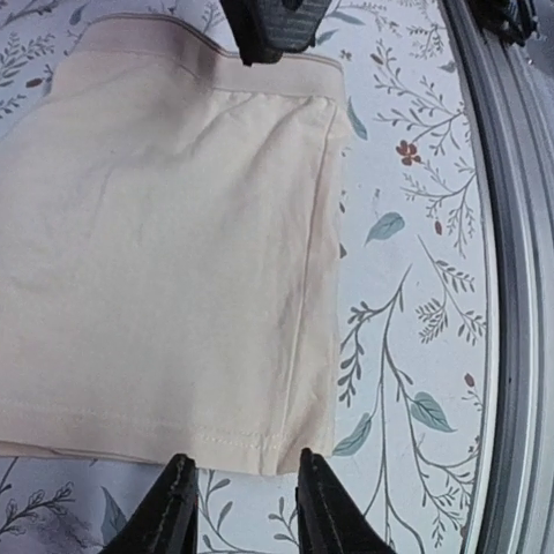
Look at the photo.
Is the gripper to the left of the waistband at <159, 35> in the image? no
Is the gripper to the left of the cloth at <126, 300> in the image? no
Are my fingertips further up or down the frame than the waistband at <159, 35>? down
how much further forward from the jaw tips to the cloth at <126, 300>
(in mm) about 73 millimetres
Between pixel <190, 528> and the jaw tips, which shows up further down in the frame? pixel <190, 528>
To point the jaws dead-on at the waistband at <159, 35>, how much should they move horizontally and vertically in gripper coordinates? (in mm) 48 millimetres to the left, then 123 millimetres up
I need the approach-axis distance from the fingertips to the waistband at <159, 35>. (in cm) about 15.6 centimetres
